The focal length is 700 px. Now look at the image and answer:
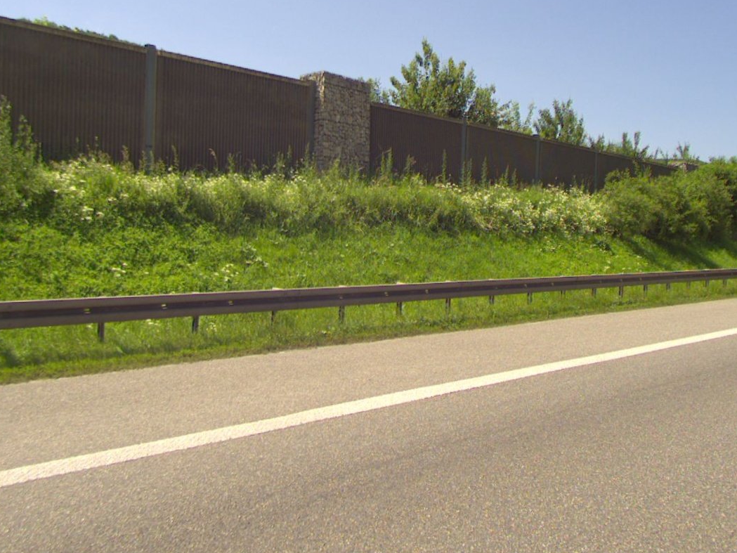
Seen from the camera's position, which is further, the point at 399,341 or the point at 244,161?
the point at 244,161

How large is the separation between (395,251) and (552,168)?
47.0 feet

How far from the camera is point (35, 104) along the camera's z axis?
1414 centimetres

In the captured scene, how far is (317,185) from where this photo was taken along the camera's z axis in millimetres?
16950

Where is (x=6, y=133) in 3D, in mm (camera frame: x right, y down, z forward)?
(-6617, -2503, 12303)

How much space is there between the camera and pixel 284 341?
9.68 meters

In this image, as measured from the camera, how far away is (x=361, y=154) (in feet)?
67.7

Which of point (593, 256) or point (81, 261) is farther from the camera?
point (593, 256)

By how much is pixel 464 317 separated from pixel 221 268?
4.55 metres

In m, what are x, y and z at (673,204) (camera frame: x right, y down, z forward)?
(11.61, -2.66, 27.18)

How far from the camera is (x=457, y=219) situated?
66.4 feet

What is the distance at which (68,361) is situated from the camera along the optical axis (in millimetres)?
7685

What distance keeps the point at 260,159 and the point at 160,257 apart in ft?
20.4

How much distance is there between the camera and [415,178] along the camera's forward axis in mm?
20853

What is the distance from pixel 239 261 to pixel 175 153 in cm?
424

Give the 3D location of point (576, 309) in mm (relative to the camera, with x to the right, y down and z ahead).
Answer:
(4285, 641, 14753)

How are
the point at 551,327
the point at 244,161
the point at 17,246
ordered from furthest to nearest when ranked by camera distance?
1. the point at 244,161
2. the point at 551,327
3. the point at 17,246

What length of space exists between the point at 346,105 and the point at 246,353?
1241cm

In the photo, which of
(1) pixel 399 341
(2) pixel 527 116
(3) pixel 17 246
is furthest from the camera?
(2) pixel 527 116

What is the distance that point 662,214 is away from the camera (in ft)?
91.2

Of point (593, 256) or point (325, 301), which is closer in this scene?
point (325, 301)

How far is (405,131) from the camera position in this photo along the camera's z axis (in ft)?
73.6

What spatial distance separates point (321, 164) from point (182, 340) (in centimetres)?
1129
